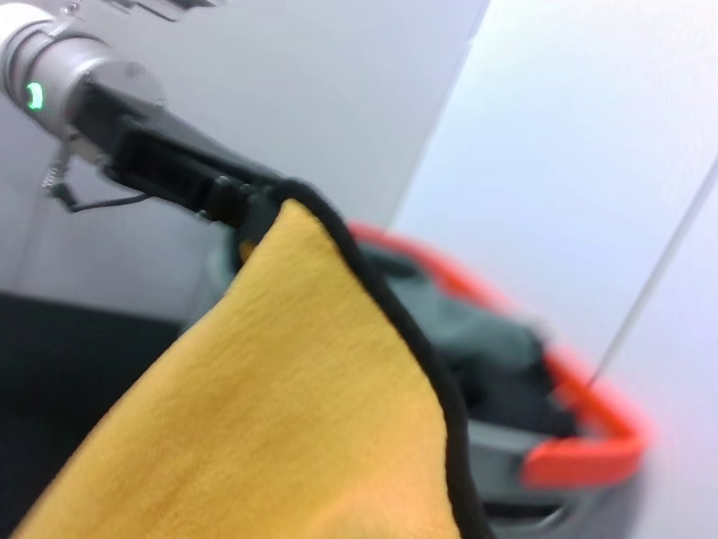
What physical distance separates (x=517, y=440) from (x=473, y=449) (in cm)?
3.6

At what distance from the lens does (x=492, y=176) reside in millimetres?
712

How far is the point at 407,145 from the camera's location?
83.0cm

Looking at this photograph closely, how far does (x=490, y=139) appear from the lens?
28.60 inches

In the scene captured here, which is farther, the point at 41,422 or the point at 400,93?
the point at 400,93

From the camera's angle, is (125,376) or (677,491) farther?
(125,376)

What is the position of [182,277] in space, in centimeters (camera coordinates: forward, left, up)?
(78.8, 20.2, -0.9)

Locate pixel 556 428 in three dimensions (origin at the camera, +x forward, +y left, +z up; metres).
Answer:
(0.463, -0.133, -0.107)

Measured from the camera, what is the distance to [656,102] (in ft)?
1.824

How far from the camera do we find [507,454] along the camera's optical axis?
0.400 meters

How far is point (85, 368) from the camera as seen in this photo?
0.664 m

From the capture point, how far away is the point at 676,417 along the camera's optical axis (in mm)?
487

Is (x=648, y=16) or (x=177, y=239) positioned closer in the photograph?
(x=648, y=16)

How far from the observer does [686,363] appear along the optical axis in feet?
1.609

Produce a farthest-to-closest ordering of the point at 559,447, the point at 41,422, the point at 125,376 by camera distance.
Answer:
the point at 125,376, the point at 41,422, the point at 559,447

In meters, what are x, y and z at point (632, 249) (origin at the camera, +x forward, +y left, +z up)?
(0.545, -0.216, 0.016)

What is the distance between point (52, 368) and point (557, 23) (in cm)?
58.2

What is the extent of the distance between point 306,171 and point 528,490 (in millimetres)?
475

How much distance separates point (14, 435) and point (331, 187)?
42.5 centimetres

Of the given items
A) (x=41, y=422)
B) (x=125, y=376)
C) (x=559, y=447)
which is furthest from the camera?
(x=125, y=376)

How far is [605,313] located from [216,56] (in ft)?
1.479

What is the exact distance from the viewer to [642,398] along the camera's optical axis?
513 millimetres

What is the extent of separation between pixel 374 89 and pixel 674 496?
0.516 metres
